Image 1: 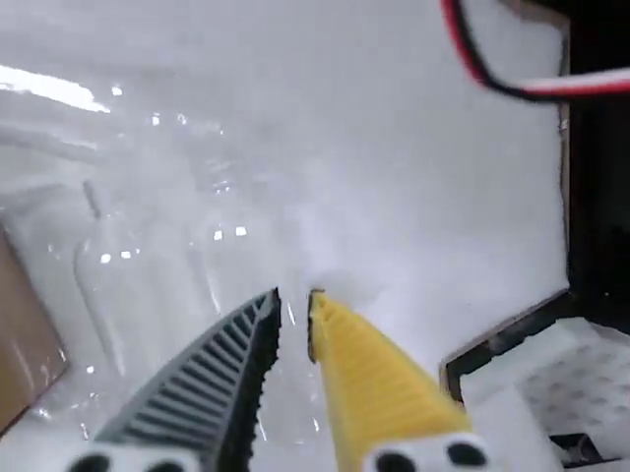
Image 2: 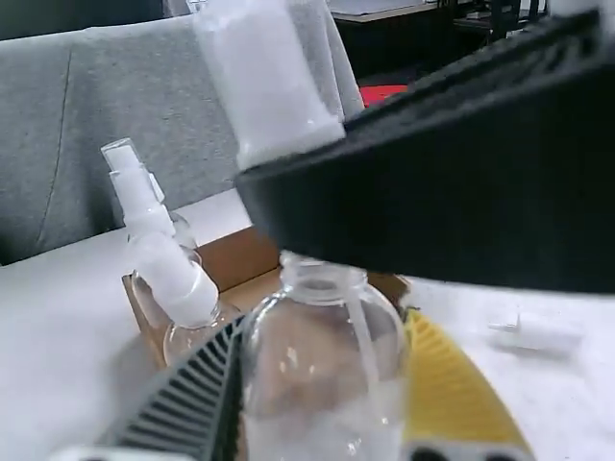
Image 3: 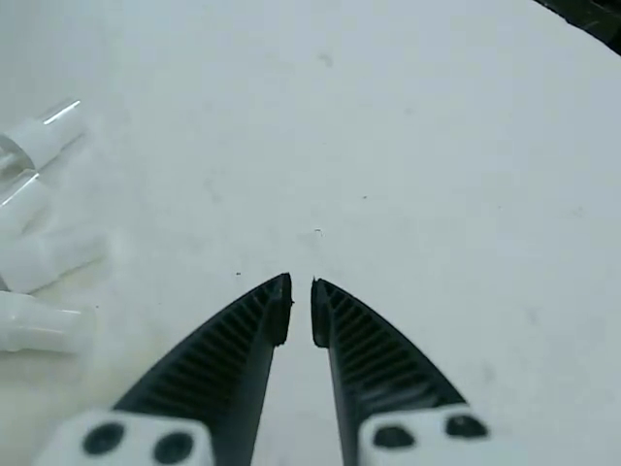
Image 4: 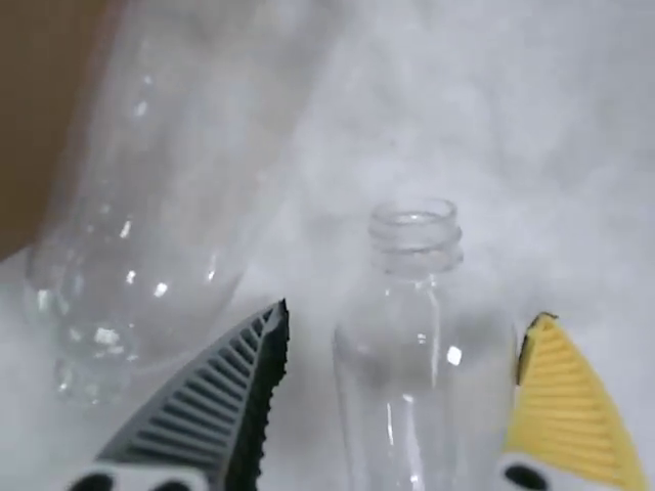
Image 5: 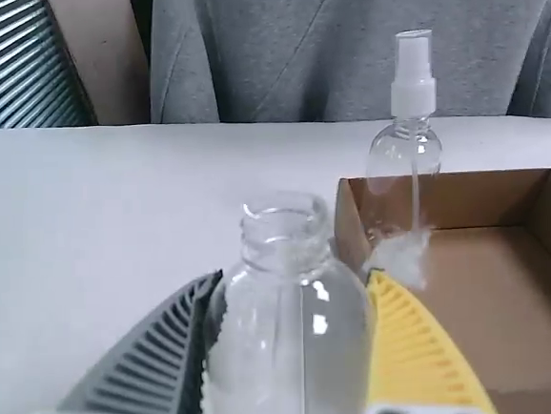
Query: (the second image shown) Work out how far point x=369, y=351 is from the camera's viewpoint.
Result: 0.106 meters
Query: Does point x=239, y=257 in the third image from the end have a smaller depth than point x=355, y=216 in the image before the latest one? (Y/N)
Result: N
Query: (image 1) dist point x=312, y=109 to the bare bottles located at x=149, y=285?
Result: 0.110 meters
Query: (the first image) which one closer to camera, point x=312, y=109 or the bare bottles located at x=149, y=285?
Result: point x=312, y=109
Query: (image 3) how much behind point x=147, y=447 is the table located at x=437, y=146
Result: 0.213 meters
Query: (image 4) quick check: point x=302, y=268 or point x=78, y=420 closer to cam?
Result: point x=302, y=268
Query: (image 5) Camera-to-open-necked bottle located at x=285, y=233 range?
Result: 0.106 meters
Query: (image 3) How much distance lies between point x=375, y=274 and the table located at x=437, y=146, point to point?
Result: 0.108 meters
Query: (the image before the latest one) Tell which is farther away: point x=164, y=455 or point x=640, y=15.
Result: point x=640, y=15
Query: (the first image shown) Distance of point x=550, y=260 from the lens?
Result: 0.180 meters
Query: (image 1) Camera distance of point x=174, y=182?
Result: 0.192 meters
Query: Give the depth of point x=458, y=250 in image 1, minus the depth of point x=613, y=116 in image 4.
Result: 0.075 meters
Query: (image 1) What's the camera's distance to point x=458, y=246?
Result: 0.184 meters
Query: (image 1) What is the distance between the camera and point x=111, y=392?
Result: 0.224 meters
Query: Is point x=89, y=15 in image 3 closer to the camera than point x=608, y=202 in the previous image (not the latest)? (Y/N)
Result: N
